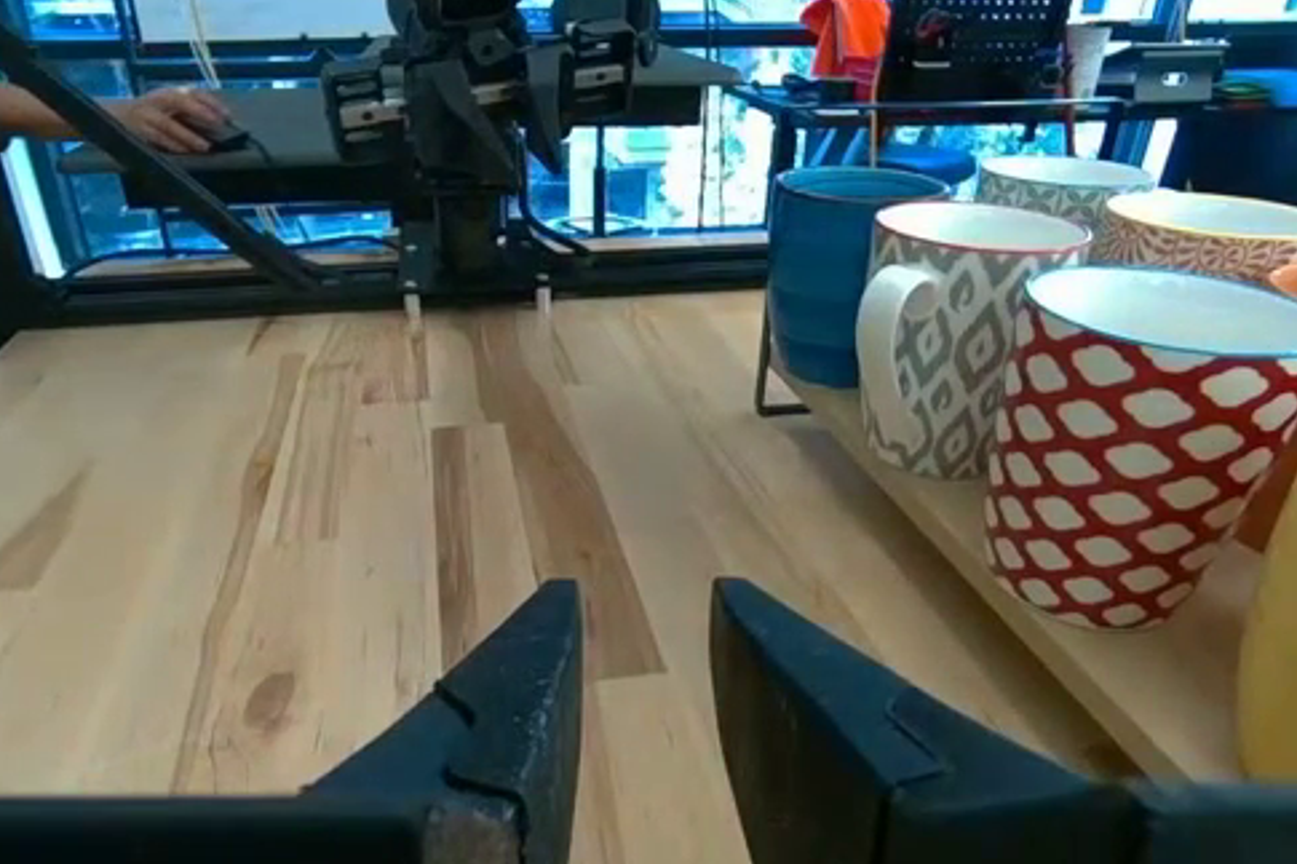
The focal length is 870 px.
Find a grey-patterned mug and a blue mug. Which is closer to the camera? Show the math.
Grey-patterned mug: pixel (961, 252), depth ≈ 32.9 cm
Blue mug: pixel (830, 199), depth ≈ 41.2 cm
Depths: 32.9 < 41.2
Closer: grey-patterned mug
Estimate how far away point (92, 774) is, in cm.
29.9
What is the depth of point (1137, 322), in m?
0.268
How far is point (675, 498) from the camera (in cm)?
45.7
